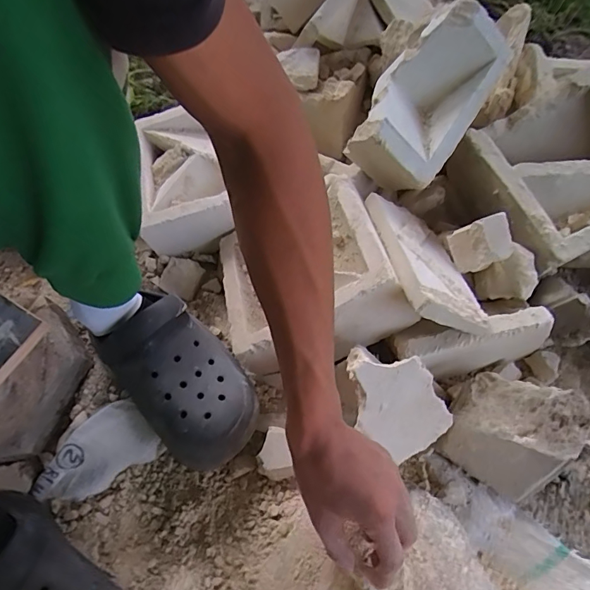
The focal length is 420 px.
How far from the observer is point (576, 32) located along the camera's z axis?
34.33 inches

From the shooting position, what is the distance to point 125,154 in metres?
0.280

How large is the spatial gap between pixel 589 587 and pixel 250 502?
0.326 metres

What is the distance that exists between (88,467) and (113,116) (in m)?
0.393

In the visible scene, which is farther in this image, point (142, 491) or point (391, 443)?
point (142, 491)

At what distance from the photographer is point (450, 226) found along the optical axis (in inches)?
22.74

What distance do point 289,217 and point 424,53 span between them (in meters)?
0.396

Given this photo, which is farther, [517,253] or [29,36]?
[517,253]

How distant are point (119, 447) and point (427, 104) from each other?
22.28 inches

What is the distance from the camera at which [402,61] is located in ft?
1.748

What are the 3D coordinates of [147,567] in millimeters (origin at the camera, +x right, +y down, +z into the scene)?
(-149, 275, 426)

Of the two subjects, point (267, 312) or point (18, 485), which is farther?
point (18, 485)

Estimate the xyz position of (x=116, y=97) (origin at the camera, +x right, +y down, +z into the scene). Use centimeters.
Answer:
(-10.1, -11.2, 24.1)

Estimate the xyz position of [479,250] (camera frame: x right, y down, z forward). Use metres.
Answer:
(0.207, -0.050, 0.475)

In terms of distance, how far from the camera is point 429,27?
525 millimetres

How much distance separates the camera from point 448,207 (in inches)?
23.63

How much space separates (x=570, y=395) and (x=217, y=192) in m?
0.464

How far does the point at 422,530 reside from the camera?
1.278 ft

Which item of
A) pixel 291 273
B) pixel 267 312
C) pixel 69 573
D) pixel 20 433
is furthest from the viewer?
pixel 20 433

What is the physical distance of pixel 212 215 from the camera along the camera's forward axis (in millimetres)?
548

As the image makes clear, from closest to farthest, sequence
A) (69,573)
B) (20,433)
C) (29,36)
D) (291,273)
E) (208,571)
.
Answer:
(29,36) < (291,273) < (69,573) < (208,571) < (20,433)

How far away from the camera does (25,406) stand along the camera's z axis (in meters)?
0.449

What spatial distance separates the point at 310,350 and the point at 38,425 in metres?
0.350
